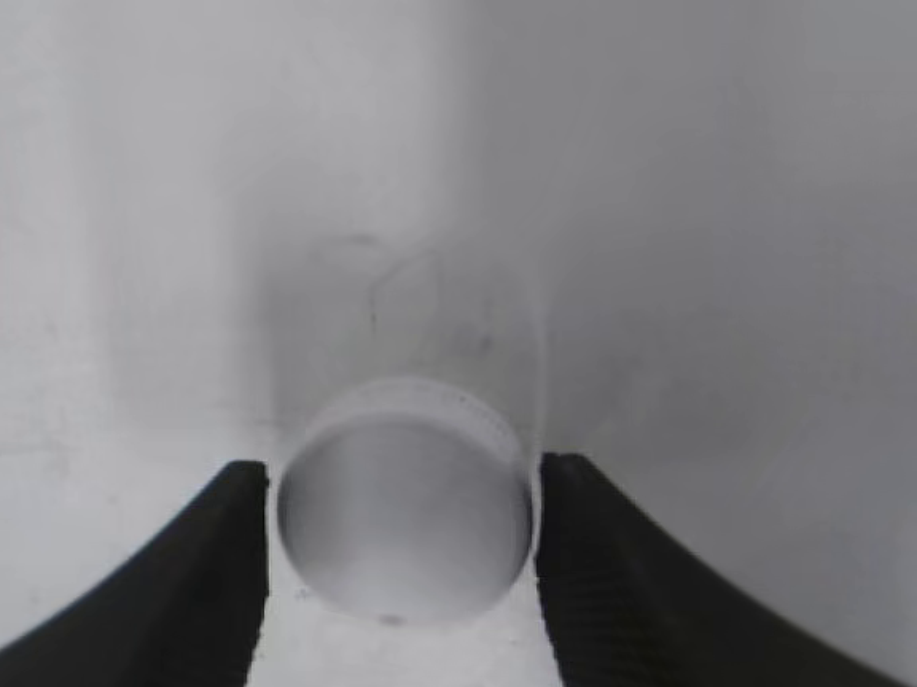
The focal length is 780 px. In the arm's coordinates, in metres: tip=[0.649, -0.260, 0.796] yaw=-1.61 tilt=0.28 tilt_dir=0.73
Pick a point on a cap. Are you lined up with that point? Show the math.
Cap: pixel (405, 512)
Going straight down, the gripper lands at: (403, 516)
Gap right in the image: about 0.002 m
Gap up in the image: about 0.004 m
Image right, in the arm's axes = (cos(yaw), sin(yaw)) = (cos(-1.61), sin(-1.61)) = (-0.039, -0.999)
Image up, in the arm's axes = (-sin(yaw), cos(yaw)) = (0.999, -0.039)
Move = gap right * image right + gap up * image up = 0.002 * (-0.039, -0.999) + 0.004 * (0.999, -0.039) = (0.004, -0.002) m
Goal = tip + move = (0.649, -0.260) + (0.004, -0.002) = (0.653, -0.262) m
Length of the move = sqrt(0.004^2 + (-0.002)^2) = 0.004 m
Lined up (within 0.02 m)? 0.004 < 0.02, so yes
